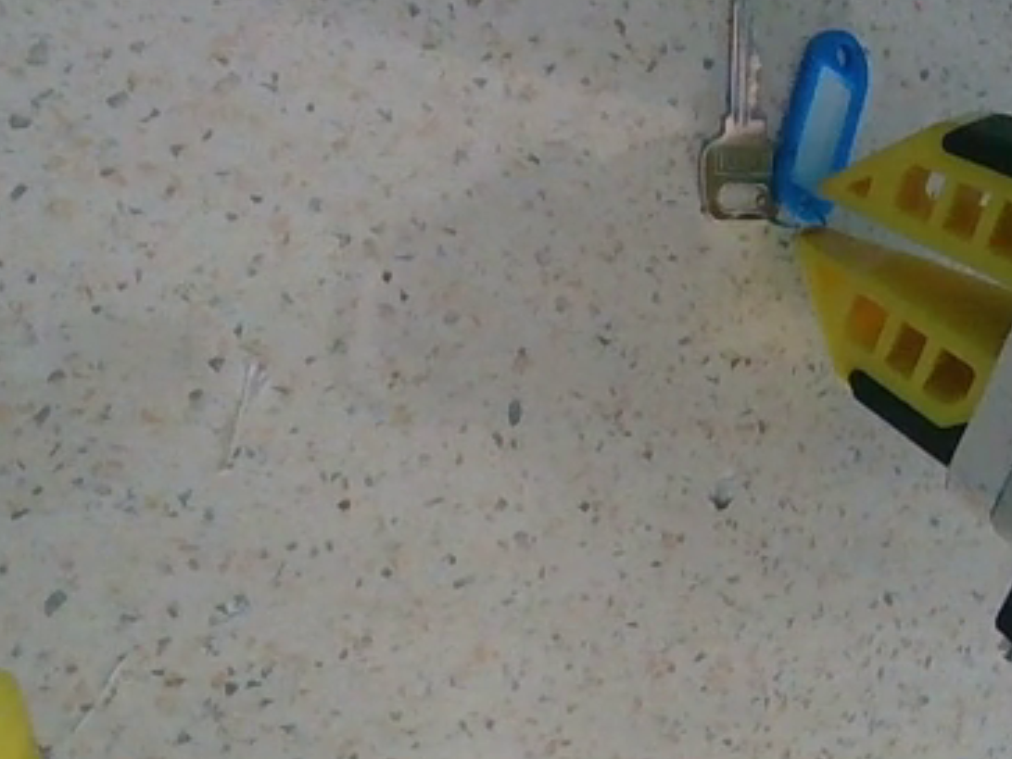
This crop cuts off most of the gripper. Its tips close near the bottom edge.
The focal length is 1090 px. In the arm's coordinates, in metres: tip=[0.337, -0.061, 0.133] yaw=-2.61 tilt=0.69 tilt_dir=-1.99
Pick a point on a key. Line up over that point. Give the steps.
Key: at (740, 154)
Spot straight below the gripper: (188, 468)
Gap right in the picture ≈ 0.129 m
Gap up in the picture ≈ 0.061 m
Picture right, in the arm's axes = (cos(yaw), sin(yaw)) = (cos(-2.61), sin(-2.61)) = (-0.862, -0.507)
Picture up, in the arm's axes = (-sin(yaw), cos(yaw)) = (0.507, -0.862)
Move = gap right · picture right + gap up · picture up = 0.129 · (-0.862, -0.507) + 0.061 · (0.507, -0.862) = (-0.080, -0.118) m
Target = tip + move = (0.337, -0.061) + (-0.080, -0.118) = (0.257, -0.179) m
Length of the move = √((-0.080)² + (-0.118)²) = 0.143 m
Lined up to begin with (within 0.02 m)? 0.143 ≥ 0.02, so no
